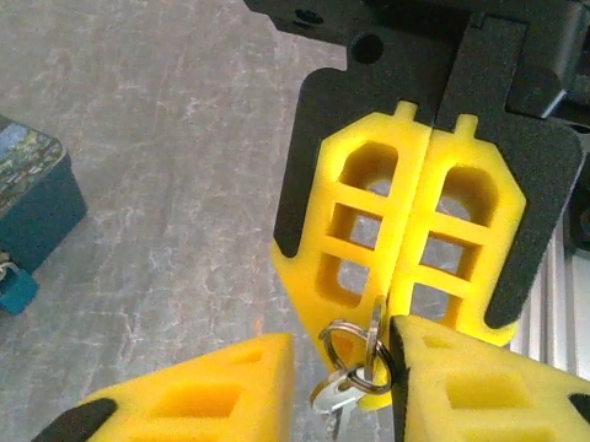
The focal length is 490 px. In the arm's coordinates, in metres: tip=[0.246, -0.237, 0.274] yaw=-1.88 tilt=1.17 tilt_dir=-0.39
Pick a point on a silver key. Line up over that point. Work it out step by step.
Silver key: pixel (336, 398)
Spot straight below the gripper: (337, 348)
Error right in the image ~ 0.001 m
Error up in the image ~ -0.007 m
Image right, in the arm's axes = (cos(yaw), sin(yaw)) = (cos(-1.88), sin(-1.88)) = (-0.304, -0.953)
Image up, in the arm's axes = (-sin(yaw), cos(yaw)) = (0.953, -0.304)
Move = error right * image right + error up * image up = 0.001 * (-0.304, -0.953) + (-0.007) * (0.953, -0.304) = (-0.007, 0.001) m
Target = tip + move = (0.246, -0.237) + (-0.007, 0.001) = (0.239, -0.236) m
Distance to move = sqrt((-0.007)**2 + 0.001**2) = 0.007 m
Lined up before moving (within 0.02 m)? 0.007 < 0.02, so yes
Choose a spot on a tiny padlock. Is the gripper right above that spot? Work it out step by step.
Tiny padlock: pixel (14, 287)
Spot straight below the gripper: (337, 348)
Error right in the image ~ -0.180 m
Error up in the image ~ 0.109 m
Image right, in the arm's axes = (cos(yaw), sin(yaw)) = (cos(-1.88), sin(-1.88)) = (-0.304, -0.953)
Image up, in the arm's axes = (-sin(yaw), cos(yaw)) = (0.953, -0.304)
Move = error right * image right + error up * image up = -0.180 * (-0.304, -0.953) + 0.109 * (0.953, -0.304) = (0.159, 0.138) m
Target = tip + move = (0.246, -0.237) + (0.159, 0.138) = (0.405, -0.099) m
Distance to move = sqrt(0.159**2 + 0.138**2) = 0.211 m
Lined up (within 0.02 m)? 0.211 >= 0.02, so no
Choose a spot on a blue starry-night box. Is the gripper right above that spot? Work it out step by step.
Blue starry-night box: pixel (14, 195)
Spot straight below the gripper: (337, 348)
Error right in the image ~ -0.180 m
Error up in the image ~ 0.148 m
Image right, in the arm's axes = (cos(yaw), sin(yaw)) = (cos(-1.88), sin(-1.88)) = (-0.304, -0.953)
Image up, in the arm's axes = (-sin(yaw), cos(yaw)) = (0.953, -0.304)
Move = error right * image right + error up * image up = -0.180 * (-0.304, -0.953) + 0.148 * (0.953, -0.304) = (0.196, 0.127) m
Target = tip + move = (0.246, -0.237) + (0.196, 0.127) = (0.442, -0.110) m
Distance to move = sqrt(0.196**2 + 0.127**2) = 0.234 m
Lined up (within 0.02 m)? 0.234 >= 0.02, so no
